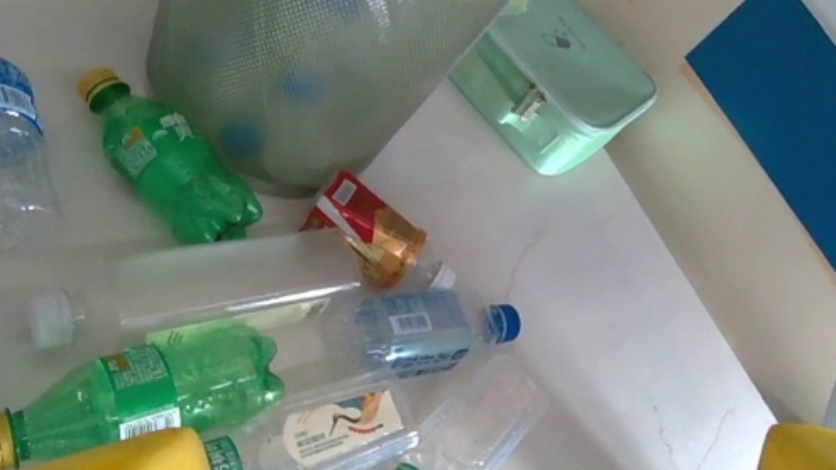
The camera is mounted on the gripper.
* **gripper opening for the green bottle at pixel x=175, y=171:** 0.056 m
* **range to the green bottle at pixel x=175, y=171:** 0.459 m
